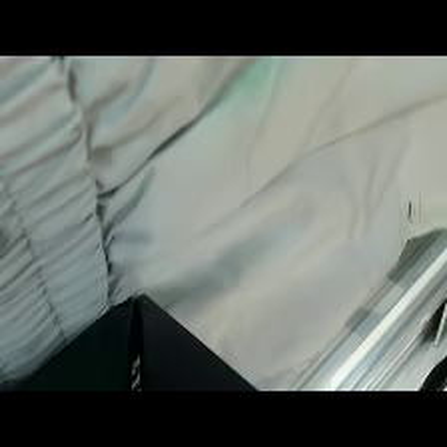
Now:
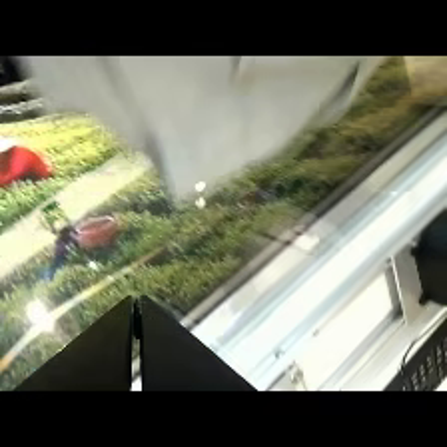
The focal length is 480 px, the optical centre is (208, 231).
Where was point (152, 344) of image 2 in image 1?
on the gripper
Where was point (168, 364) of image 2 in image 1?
on the gripper
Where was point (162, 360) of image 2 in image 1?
on the gripper
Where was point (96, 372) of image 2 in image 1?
on the gripper
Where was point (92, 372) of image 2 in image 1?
on the gripper
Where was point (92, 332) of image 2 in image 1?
on the gripper
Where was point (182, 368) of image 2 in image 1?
on the gripper
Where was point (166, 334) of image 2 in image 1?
on the gripper
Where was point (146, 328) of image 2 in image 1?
on the gripper
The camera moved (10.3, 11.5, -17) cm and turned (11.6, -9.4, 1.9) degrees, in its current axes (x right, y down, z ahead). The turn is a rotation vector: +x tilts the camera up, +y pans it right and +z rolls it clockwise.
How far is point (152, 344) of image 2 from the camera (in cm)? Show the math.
Match in image 1: it moves with the camera, so can't triangulate
Estimated depth ≈ 12.2 cm
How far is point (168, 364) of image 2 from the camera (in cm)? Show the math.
Match in image 1: it moves with the camera, so can't triangulate
Estimated depth ≈ 11.0 cm
